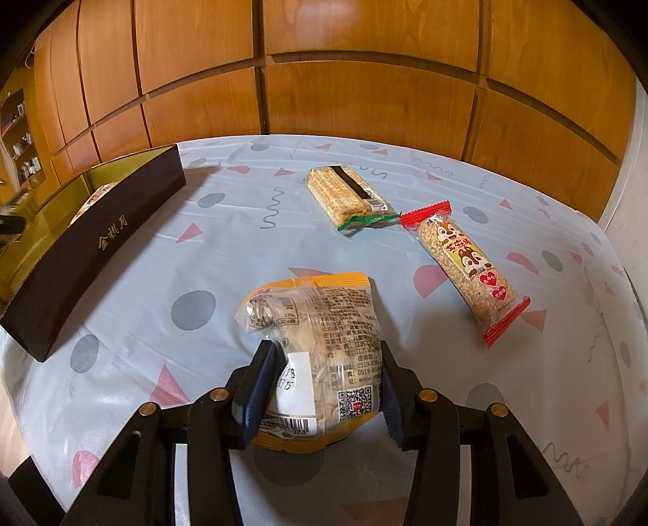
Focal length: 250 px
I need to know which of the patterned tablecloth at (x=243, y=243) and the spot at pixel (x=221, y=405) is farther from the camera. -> patterned tablecloth at (x=243, y=243)
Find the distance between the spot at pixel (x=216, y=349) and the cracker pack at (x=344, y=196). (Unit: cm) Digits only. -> 15.5
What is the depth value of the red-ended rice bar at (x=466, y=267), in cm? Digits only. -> 14.0
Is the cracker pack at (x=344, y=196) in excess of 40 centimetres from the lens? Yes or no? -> No.
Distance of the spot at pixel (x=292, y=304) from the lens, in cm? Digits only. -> 10.6
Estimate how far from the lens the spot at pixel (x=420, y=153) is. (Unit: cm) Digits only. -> 34.3
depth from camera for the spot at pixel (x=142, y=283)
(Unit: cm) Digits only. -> 15.5
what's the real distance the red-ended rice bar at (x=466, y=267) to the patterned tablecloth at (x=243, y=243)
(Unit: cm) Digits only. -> 16.0
